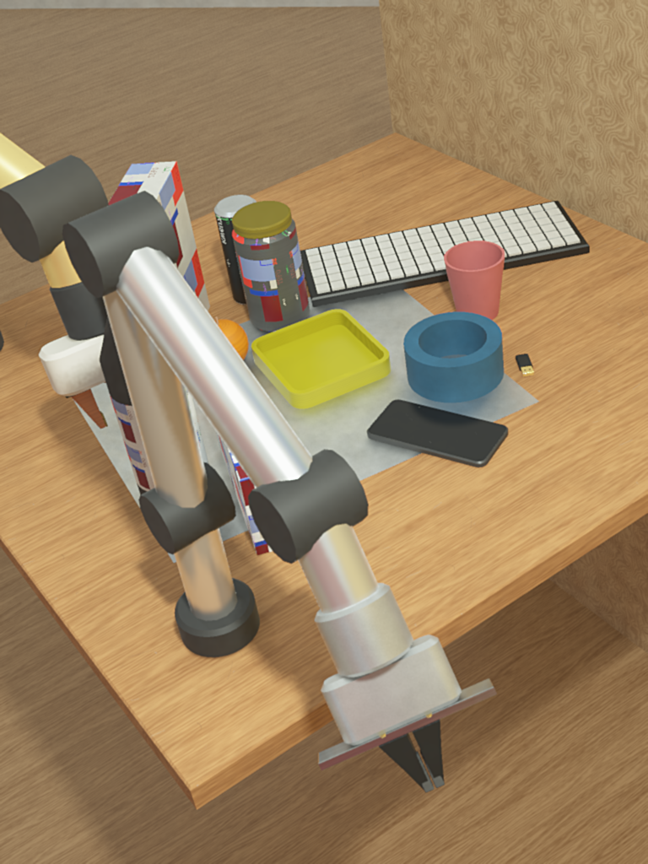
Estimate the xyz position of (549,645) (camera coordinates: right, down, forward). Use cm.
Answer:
(37.9, 35.8, 200.4)

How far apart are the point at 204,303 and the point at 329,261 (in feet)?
0.57

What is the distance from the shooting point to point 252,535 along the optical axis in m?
1.14

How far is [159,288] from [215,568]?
0.988 ft

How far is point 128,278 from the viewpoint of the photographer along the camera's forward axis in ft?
2.66

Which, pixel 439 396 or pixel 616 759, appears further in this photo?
pixel 616 759

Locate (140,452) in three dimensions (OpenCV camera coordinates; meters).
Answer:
(-0.179, 0.020, 1.162)

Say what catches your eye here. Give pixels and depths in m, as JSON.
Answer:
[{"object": "USB stick", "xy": [525, 364], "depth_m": 1.333}]

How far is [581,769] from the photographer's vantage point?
1.80 metres

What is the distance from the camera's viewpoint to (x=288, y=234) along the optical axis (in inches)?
55.02

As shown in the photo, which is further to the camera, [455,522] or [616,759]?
[616,759]

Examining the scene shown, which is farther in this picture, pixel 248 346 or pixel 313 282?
pixel 313 282

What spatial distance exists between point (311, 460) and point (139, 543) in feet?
1.45

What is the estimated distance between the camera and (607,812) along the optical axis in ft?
5.71

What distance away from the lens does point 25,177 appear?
1.12m

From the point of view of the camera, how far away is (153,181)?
1.38m

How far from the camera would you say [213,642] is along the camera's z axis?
1.05m

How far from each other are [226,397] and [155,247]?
0.386 feet
